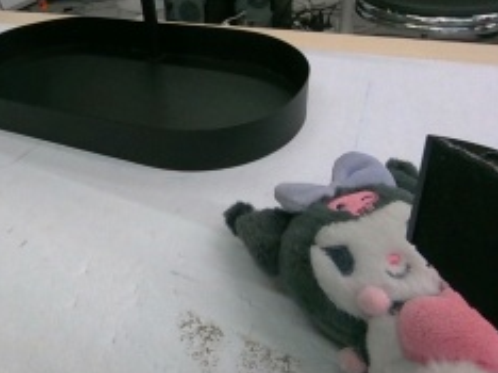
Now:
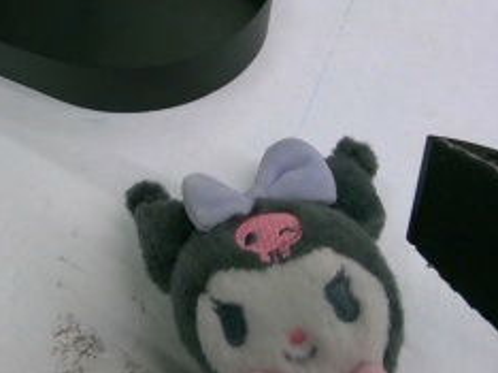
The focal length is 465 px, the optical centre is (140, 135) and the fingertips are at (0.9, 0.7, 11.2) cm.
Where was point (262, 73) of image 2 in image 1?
[309, 138]
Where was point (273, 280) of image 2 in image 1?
[366, 223]
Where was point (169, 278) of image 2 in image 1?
[277, 257]
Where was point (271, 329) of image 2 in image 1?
[373, 254]
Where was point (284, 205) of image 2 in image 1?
[359, 187]
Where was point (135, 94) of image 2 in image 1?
[209, 153]
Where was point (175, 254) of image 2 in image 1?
[279, 240]
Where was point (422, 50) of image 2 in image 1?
[434, 114]
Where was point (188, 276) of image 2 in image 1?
[298, 237]
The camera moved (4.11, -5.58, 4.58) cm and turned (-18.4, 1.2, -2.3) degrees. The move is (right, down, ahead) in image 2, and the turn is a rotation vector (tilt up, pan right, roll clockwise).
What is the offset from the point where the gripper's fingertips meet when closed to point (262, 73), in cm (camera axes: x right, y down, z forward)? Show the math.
Same point in image 1: (309, 138)
Lens distortion: small
Without the rotation = (309, 138) rotated by (18.4, -1.2, 2.3) degrees = (309, -9)
Shift in y = -9 - 73 = -82 px
Pixels from centre = -9 - 135 = -144 px
Depth = (focal length * move down - pixels from centre * move ahead) / shift = (465 * (-5.58) - (-144) * 4.58) / (-82) = (-2594.7 - (-659.52)) / (-82) = -1935.18 / (-82) = 23.6 cm
Right of the camera = (x - centre x) * depth / focal length = (262 - 140) * 23.6 / 465 = 6.2 cm
Down from the camera = (y - centre y) * depth / focal length = (73 - 135) * 23.6 / 465 = -3.1 cm
Offset = (right, down, depth) - fingertips = (6.2, -3.1, 23.6) - (0.9, 0.7, 11.2) = (5.3, -3.8, 12.4) cm
Between the fingers? no
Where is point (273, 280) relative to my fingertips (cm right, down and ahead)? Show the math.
Same point in image 1: (366, 223)
Lens distortion: small
Without the rotation = (366, 223) rotated by (18.4, -1.2, 2.3) degrees = (351, 81)
Shift in y = 81 - 280 = -199 px
Pixels from centre = 81 - 135 = -54 px
Depth = (focal length * move down - pixels from centre * move ahead) / shift = (465 * (-5.58) - (-54) * 4.58) / (-199) = (-2594.7 - (-247.32)) / (-199) = -2347.38 / (-199) = 11.8 cm
Right of the camera = (x - centre x) * depth / focal length = (273 - 140) * 11.8 / 465 = 3.4 cm
Down from the camera = (y - centre y) * depth / focal length = (280 - 135) * 11.8 / 465 = 3.7 cm
Offset = (right, down, depth) - fingertips = (3.4, 3.7, 11.8) - (0.9, 0.7, 11.2) = (2.5, 3.0, 0.6) cm
Between the fingers? no
